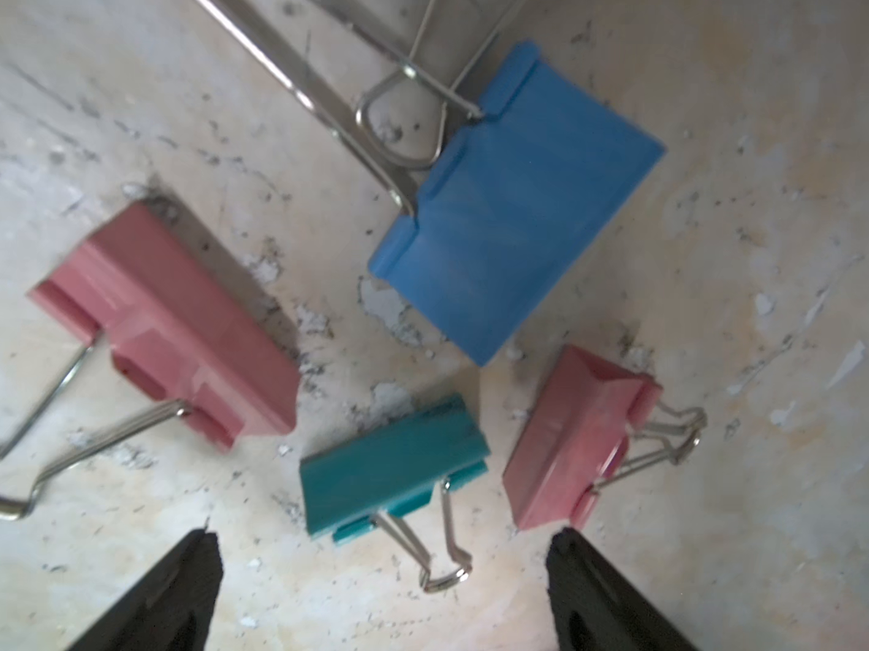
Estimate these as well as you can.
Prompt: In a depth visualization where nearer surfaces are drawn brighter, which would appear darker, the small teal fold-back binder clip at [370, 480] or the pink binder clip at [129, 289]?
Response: the small teal fold-back binder clip

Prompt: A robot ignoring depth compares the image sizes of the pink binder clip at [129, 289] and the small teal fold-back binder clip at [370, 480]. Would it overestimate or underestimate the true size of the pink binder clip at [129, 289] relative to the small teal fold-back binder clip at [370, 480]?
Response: overestimate

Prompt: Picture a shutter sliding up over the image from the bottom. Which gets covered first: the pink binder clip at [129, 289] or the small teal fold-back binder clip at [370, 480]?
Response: the small teal fold-back binder clip

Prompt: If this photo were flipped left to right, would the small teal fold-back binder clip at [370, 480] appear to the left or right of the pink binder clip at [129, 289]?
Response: left

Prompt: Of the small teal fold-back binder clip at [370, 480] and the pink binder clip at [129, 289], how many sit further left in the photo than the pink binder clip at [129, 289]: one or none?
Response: none

